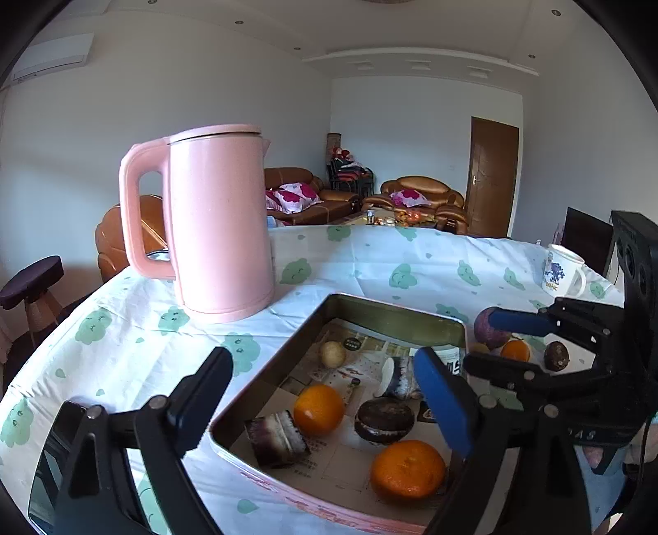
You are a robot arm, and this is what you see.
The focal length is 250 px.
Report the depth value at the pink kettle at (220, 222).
Approximately 9.9 in.
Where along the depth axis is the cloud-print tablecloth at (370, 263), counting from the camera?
Approximately 16.7 in.
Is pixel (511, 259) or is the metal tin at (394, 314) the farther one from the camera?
Pixel (511, 259).
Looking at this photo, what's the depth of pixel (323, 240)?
Approximately 17.2 in.
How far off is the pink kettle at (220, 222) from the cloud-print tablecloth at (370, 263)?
Approximately 10.2 in.
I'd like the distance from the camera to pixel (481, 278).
Approximately 16.6 in.
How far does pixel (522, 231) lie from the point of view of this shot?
Approximately 115.9 in.
